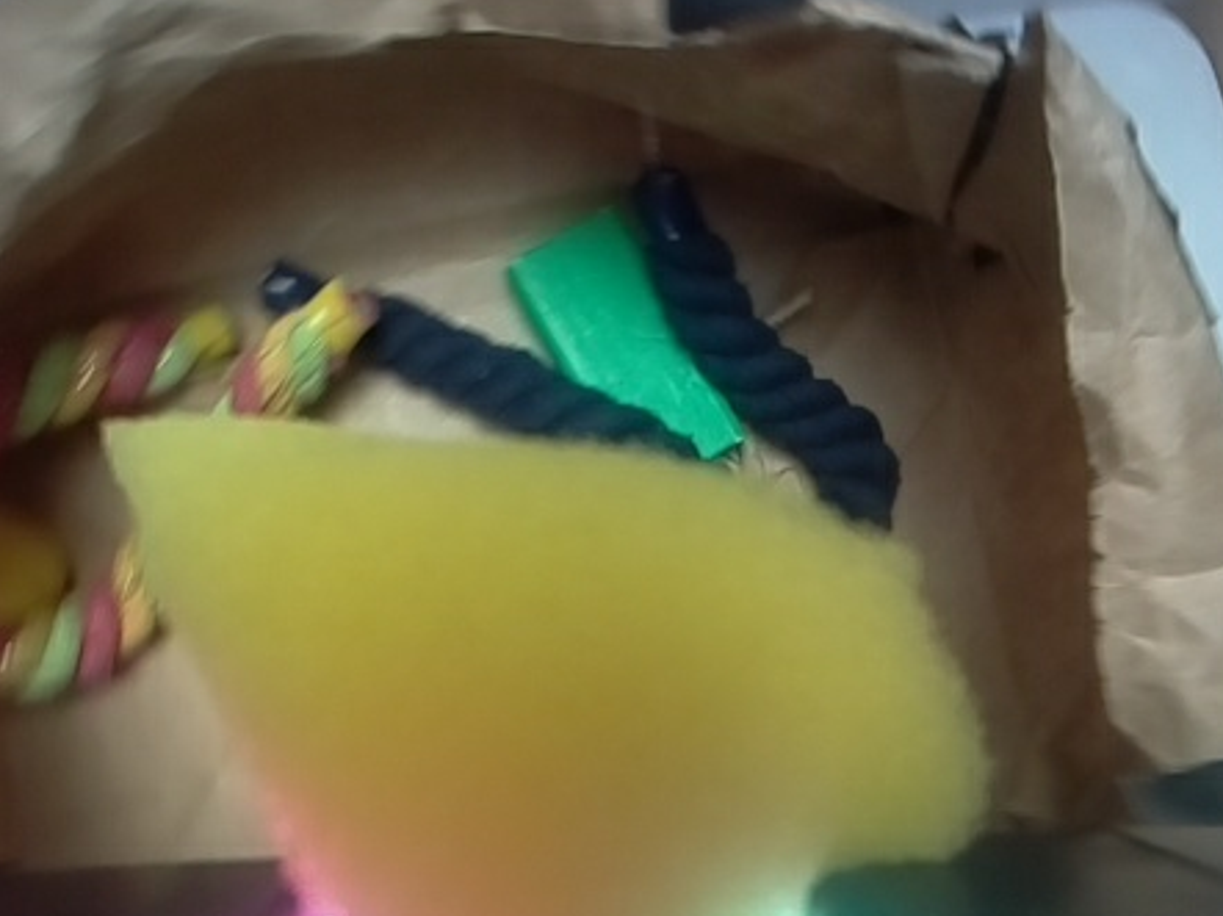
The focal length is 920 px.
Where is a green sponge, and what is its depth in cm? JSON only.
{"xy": [626, 325], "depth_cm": 18.2}
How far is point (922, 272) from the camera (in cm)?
18.2
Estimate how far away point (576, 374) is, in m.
0.181
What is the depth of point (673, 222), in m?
0.179
